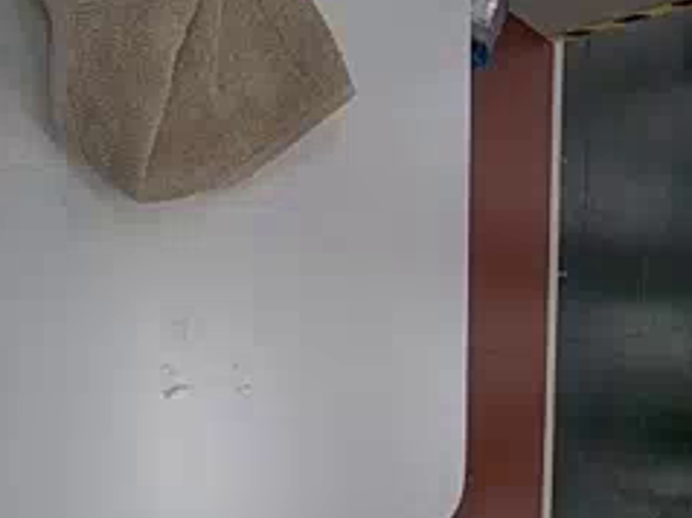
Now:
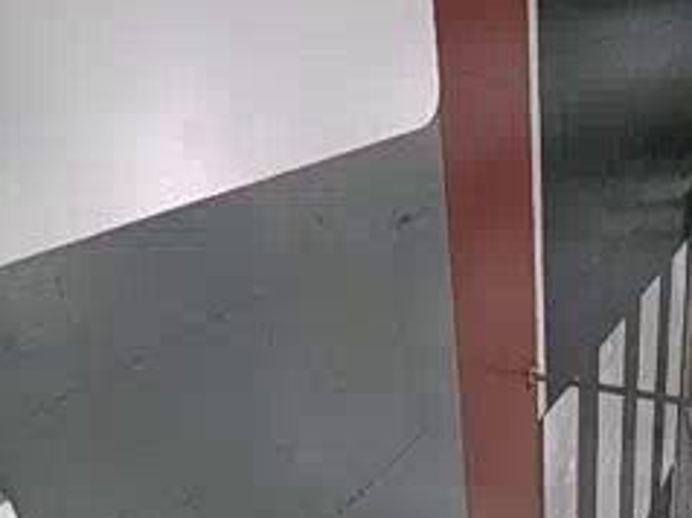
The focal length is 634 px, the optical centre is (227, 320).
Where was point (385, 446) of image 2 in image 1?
out of view
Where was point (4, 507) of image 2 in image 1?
out of view
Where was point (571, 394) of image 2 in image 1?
out of view
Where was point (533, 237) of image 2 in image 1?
out of view
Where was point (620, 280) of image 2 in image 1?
out of view
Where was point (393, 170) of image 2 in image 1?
hidden
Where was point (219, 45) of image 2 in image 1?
[227, 459]
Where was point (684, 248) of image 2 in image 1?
out of view
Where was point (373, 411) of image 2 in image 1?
out of view
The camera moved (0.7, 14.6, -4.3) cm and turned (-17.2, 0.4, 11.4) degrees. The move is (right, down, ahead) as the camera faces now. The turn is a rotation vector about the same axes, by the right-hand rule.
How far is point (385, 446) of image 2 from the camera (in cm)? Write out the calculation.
Match in image 1: out of view, so can't triangulate
Estimated depth ~ 218.1 cm
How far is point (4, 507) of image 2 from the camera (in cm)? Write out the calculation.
Match in image 1: out of view, so can't triangulate
Estimated depth ~ 121.8 cm
